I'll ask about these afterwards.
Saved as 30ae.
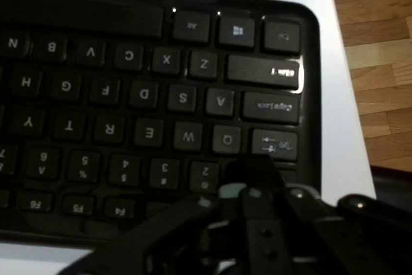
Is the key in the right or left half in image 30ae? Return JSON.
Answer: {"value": "right"}
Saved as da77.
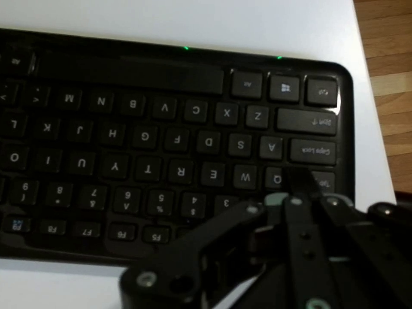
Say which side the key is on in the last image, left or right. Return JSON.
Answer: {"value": "left"}
